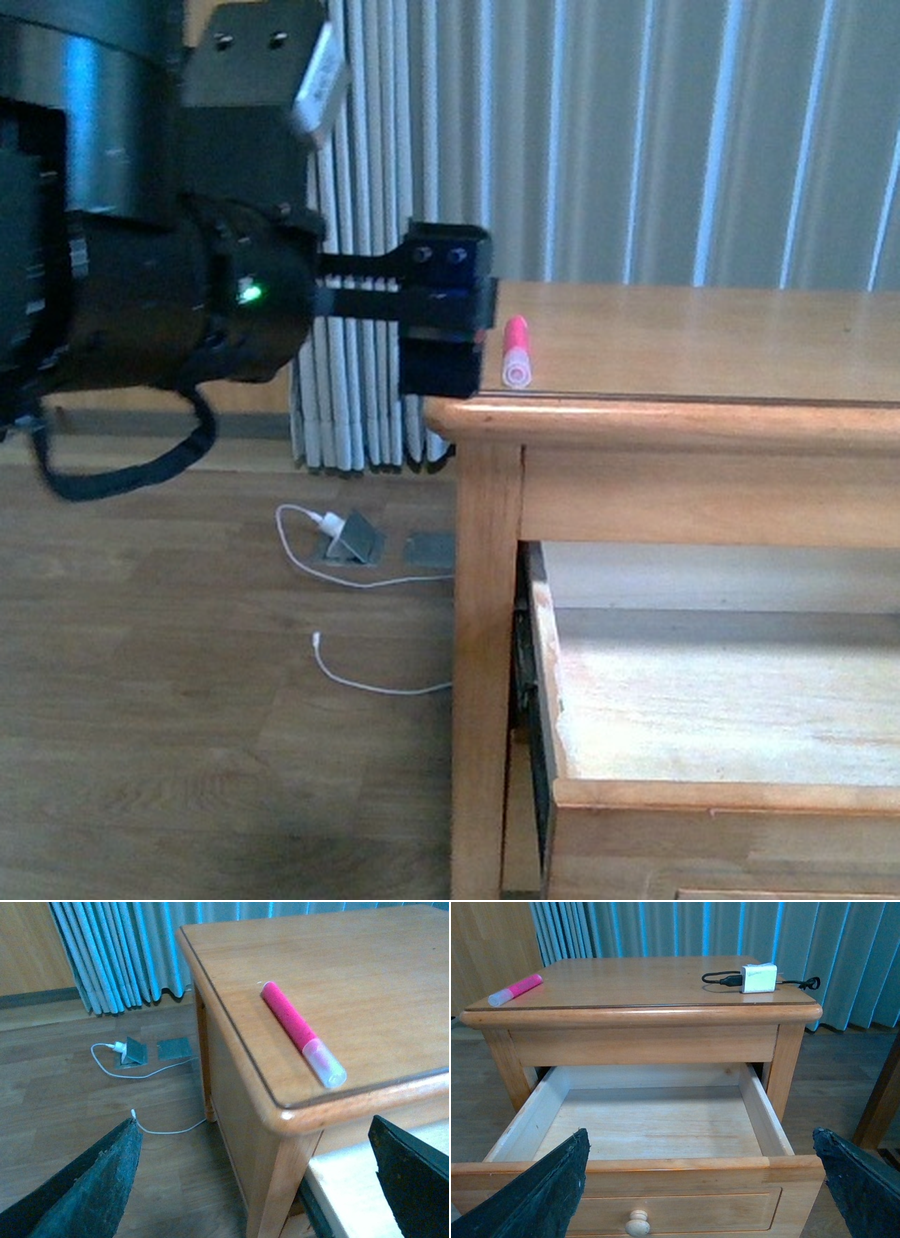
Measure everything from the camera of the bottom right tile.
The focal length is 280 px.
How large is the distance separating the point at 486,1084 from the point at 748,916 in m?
1.405

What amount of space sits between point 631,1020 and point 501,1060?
0.205 metres

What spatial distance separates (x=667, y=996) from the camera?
40.2cm

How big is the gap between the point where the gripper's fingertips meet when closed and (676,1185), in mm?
185

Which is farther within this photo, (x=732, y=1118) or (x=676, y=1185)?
(x=732, y=1118)

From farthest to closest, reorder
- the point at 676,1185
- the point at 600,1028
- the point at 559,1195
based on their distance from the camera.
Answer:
the point at 600,1028 → the point at 676,1185 → the point at 559,1195

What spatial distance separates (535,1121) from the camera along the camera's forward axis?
40.6 centimetres

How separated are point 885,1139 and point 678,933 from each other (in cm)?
119.1

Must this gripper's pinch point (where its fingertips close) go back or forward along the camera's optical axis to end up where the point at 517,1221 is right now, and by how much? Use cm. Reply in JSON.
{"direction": "back", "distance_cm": 3.9}

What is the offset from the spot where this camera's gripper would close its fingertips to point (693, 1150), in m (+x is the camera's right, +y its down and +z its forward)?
(0.018, 0.094, 0.320)

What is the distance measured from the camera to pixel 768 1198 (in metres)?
0.279

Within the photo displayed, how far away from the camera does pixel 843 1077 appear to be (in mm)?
1221

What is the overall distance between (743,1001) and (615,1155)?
28.6 cm

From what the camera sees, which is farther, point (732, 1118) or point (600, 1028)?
point (732, 1118)

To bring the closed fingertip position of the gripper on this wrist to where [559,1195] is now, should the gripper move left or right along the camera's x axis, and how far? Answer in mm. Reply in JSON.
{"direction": "left", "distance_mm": 41}

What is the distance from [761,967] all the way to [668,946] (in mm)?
1103

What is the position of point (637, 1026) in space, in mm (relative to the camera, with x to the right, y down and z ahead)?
(-52, -63, 373)

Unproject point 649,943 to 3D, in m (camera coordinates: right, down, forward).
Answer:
(-0.128, -0.644, 1.368)

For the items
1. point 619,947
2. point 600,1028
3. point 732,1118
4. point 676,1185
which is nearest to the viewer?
point 676,1185

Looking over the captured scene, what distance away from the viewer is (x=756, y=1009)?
367 mm

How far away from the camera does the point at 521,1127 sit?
0.368 m

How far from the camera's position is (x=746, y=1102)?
0.487 metres

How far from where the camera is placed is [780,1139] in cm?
32.9

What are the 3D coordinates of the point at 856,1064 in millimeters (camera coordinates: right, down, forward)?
(864, -45, 1327)

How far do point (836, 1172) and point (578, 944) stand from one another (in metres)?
1.435

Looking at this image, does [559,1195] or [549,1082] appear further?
[549,1082]

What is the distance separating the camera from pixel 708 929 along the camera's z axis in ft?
4.431
